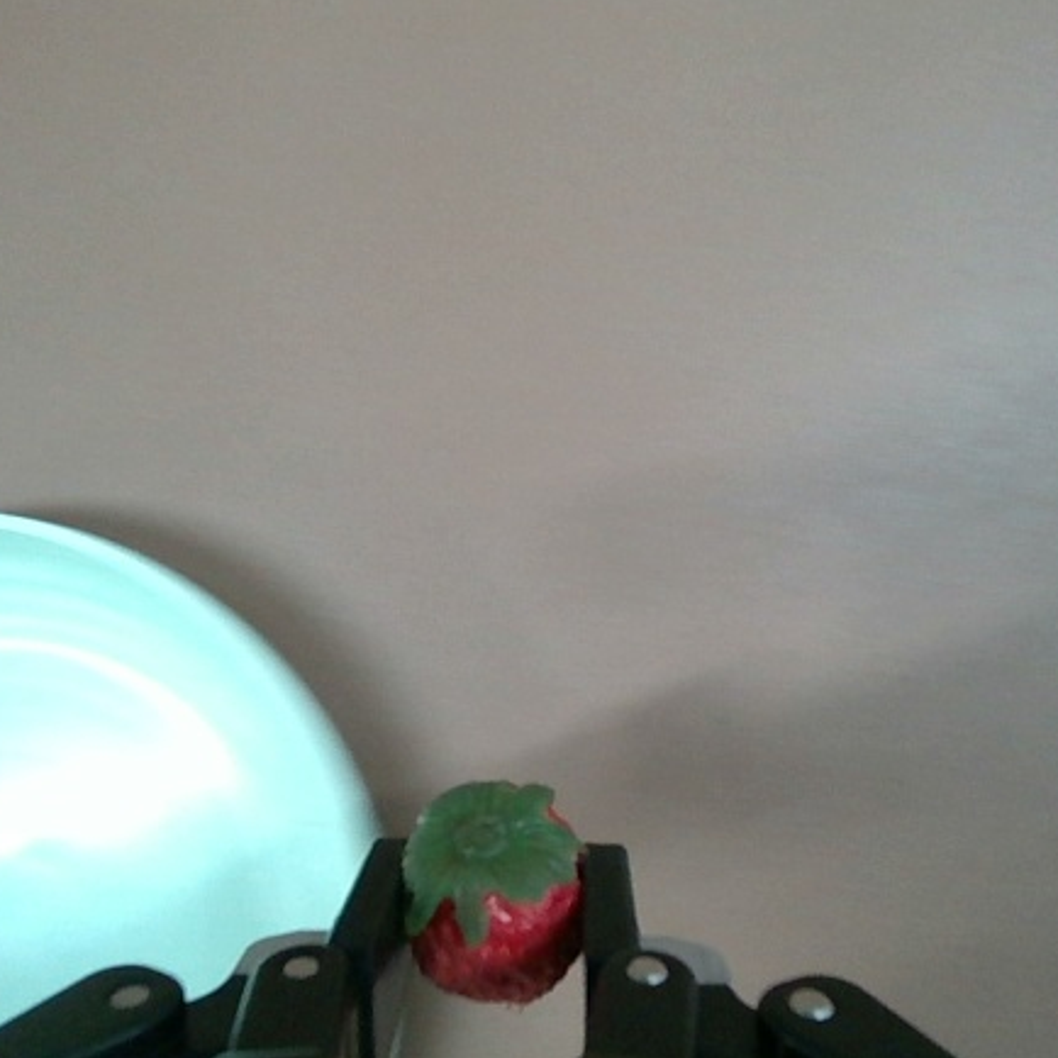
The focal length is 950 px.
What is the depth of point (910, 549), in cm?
23.3
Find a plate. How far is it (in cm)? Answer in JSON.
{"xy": [47, 771], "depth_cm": 22.3}
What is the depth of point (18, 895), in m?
0.22
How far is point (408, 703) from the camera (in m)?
0.23
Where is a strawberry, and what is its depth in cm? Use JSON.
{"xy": [491, 859], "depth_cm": 13.7}
